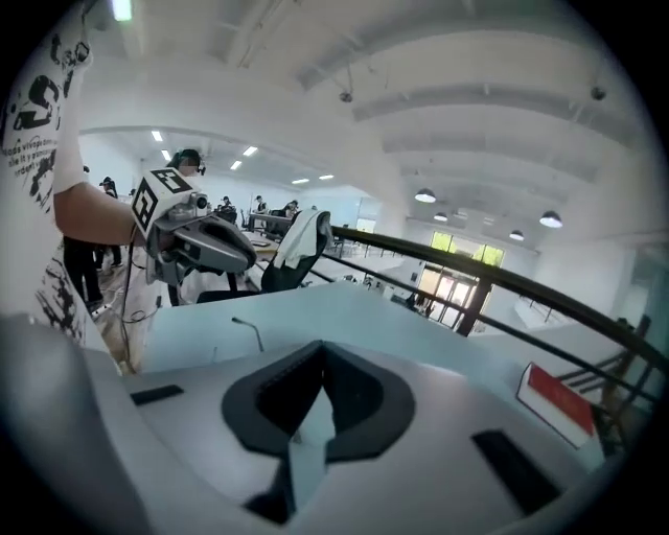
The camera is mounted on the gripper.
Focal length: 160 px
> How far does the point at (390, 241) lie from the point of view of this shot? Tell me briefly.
Estimated at 0.85m.
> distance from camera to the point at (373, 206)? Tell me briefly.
It's roughly 5.29m from the lens.
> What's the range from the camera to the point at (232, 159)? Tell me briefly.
Its depth is about 4.58m.
